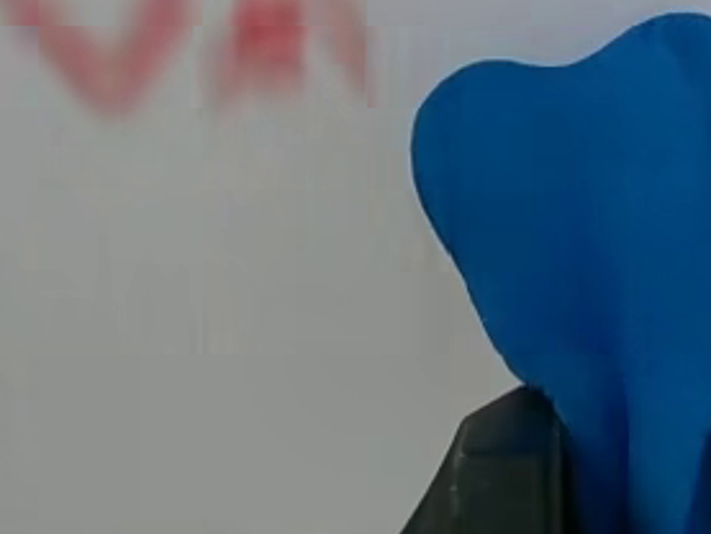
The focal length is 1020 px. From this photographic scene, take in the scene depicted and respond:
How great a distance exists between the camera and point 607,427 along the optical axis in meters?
0.084

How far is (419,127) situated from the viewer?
102 mm

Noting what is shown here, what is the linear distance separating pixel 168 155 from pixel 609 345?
0.245 ft

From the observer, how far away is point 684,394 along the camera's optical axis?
0.082m

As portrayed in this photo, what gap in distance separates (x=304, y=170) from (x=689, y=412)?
2.70 inches

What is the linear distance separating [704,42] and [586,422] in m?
0.038

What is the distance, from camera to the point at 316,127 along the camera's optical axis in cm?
13.2

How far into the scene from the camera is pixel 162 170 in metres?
0.142

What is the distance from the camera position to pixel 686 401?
0.267 ft

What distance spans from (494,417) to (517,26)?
0.051 m

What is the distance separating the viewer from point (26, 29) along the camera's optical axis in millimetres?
141

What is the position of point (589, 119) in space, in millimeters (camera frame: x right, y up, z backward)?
(22, 14, -96)

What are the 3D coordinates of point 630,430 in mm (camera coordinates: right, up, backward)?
(23, -14, -83)

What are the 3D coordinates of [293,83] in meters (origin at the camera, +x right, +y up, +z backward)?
(-0.007, 0.023, -0.130)

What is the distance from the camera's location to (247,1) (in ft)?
0.419

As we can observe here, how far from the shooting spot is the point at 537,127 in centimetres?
9.8

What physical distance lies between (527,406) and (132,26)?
3.01 inches

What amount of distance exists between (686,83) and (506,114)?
0.017m

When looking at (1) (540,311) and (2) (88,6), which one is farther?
(2) (88,6)
